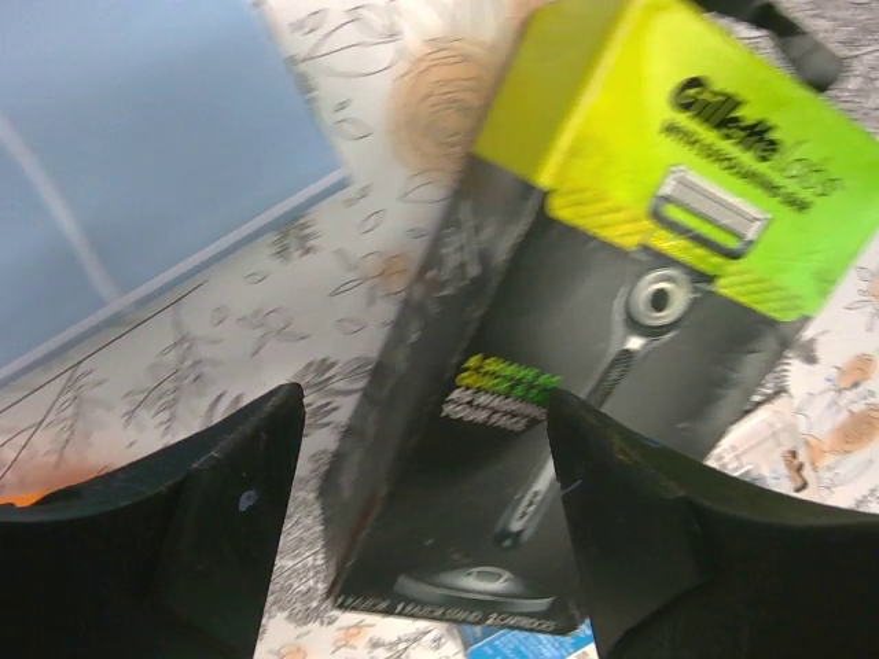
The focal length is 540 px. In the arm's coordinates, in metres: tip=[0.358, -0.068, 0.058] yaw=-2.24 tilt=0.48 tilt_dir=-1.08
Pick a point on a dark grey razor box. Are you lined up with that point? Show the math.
Dark grey razor box: pixel (447, 529)
Spot straight below the gripper: (423, 399)
Offset right in the image: about 0.004 m
Offset up in the image: about -0.041 m
Image right, in the arm's axes = (cos(yaw), sin(yaw)) = (cos(-2.24), sin(-2.24)) = (-0.620, -0.784)
Image up, in the arm's axes = (-sin(yaw), cos(yaw)) = (0.784, -0.620)
Move = offset right * image right + offset up * image up = 0.004 * (-0.620, -0.784) + (-0.041) * (0.784, -0.620) = (-0.035, 0.022) m
Target = tip + move = (0.358, -0.068) + (-0.035, 0.022) = (0.323, -0.046) m
Distance to move = sqrt((-0.035)^2 + 0.022^2) = 0.041 m
Lined up (within 0.02 m)? 0.041 >= 0.02, so no
